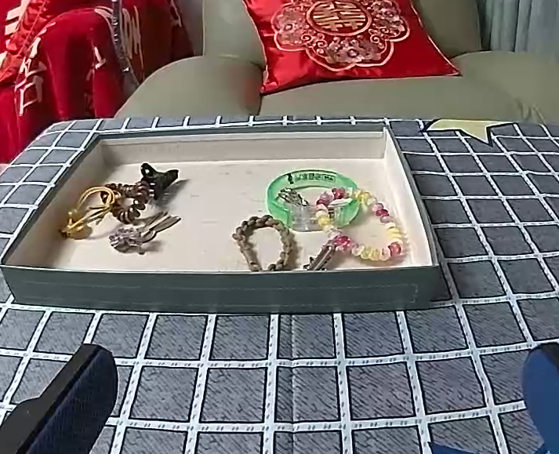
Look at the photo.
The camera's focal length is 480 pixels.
Is the surface at (245,17) less than 34 inches away from where the picture was taken? (yes/no)
Answer: No
Is the silver brooch near (135,233) less than 7 inches away from where the picture was taken? (yes/no)
Answer: No
Is the grey-green tray near (221,292) less than 5 inches away from where the picture was taken? (yes/no)
Answer: No
Is the surface at (121,280) less than 30 inches away from where the picture was taken? (yes/no)
Answer: Yes
Is the surface at (102,0) less than 19 inches away from where the picture was taken? (yes/no)
Answer: No
Is the surface at (121,334) less than 20 inches away from where the picture was taken? (yes/no)
Answer: Yes
Which is nearer to the camera, would you say: the surface at (537,156) or the surface at (36,94)?
Answer: The surface at (537,156)
Find the distance between the surface at (480,363) and the camera.
Answer: ~10 inches
